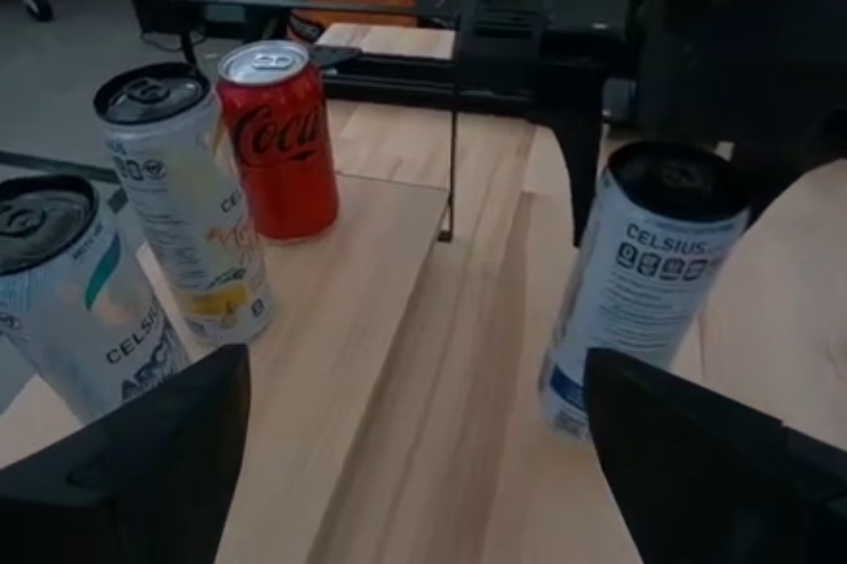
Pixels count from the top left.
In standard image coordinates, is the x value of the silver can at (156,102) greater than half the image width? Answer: No.
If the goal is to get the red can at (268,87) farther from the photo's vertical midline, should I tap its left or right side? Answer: Right.
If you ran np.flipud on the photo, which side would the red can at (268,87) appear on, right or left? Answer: Left.
